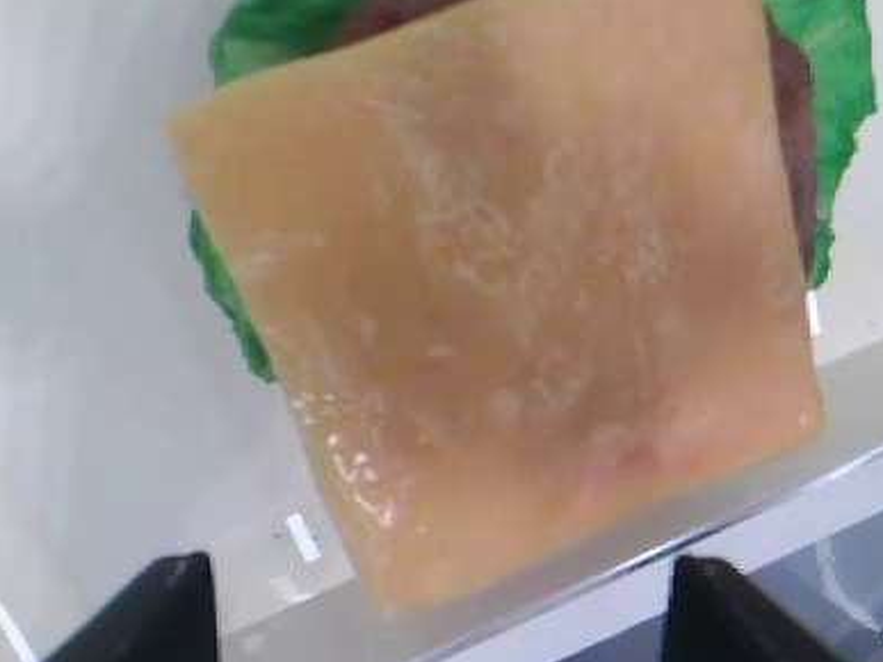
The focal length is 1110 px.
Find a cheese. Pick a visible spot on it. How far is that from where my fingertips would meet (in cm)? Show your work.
Where the fingertips would meet: pixel (445, 600), depth ~ 12.1 cm
Cheese: pixel (503, 227), depth ~ 16.0 cm
Ahead = object depth - fingertip depth = 16.0 - 12.1 = 3.9 cm
Right of the fingertips ~ 0.9 cm
Down from the fingertips ~ -4.5 cm
Total distance = sqrt(ahead**2 + right**2 + down**2) = sqrt(3.9**2 + 0.9**2 + (-4.5)**2) = 6.0 cm
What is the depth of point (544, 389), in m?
0.172
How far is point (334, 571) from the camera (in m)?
0.234
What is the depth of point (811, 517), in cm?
26.2
